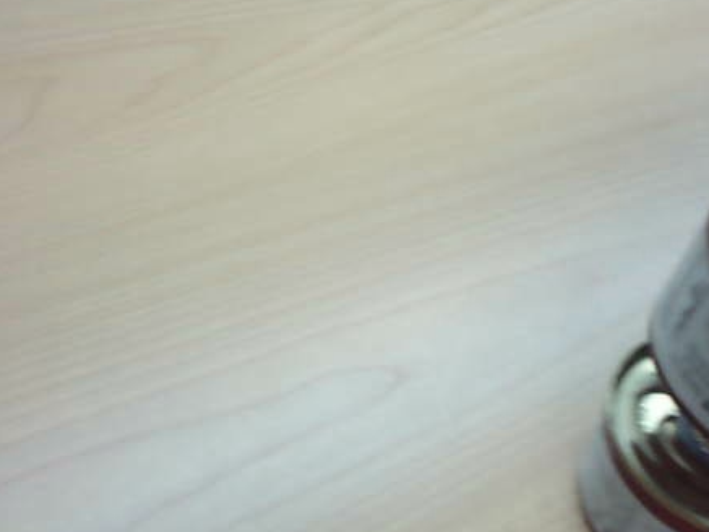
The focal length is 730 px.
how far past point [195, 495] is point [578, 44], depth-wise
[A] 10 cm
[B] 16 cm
[B] 16 cm
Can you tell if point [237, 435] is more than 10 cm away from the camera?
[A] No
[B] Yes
[B] Yes
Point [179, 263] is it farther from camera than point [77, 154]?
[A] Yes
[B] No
[B] No
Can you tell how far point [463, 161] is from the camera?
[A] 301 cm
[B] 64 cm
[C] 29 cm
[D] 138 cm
[C] 29 cm
